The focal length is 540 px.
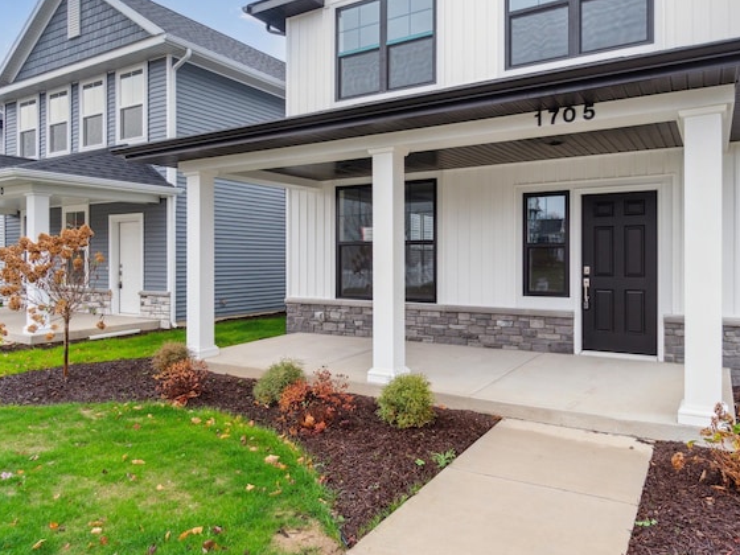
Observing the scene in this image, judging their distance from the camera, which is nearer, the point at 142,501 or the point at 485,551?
the point at 485,551

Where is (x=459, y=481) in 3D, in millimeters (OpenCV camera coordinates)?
(610, 1391, 3685)

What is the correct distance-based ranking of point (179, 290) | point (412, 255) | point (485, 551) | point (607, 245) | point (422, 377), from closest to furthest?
1. point (485, 551)
2. point (422, 377)
3. point (607, 245)
4. point (412, 255)
5. point (179, 290)

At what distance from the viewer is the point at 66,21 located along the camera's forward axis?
12.9m

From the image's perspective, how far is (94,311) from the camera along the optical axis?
11.9 m

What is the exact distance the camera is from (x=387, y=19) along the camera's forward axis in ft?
25.8

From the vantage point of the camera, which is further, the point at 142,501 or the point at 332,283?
the point at 332,283

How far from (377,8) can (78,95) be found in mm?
8422

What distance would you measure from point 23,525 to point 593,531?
10.7 ft

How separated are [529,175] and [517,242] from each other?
944 mm

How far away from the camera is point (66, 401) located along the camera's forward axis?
5.91 meters

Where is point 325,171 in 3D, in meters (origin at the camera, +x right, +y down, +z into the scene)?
(-0.67, -1.61, 8.10)

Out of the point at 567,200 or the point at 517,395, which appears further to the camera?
the point at 567,200

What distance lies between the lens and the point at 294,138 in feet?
19.6

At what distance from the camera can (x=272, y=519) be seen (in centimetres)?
320

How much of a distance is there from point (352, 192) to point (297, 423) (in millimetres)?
4893

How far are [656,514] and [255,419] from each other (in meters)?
3.38

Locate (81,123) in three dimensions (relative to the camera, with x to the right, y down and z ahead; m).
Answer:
(-6.70, -3.58, 12.57)

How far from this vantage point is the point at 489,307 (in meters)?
7.65

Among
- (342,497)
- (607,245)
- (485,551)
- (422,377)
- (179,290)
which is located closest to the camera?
(485,551)

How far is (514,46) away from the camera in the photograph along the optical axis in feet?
22.6

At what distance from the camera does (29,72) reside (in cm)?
1361

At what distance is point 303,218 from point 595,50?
513 cm
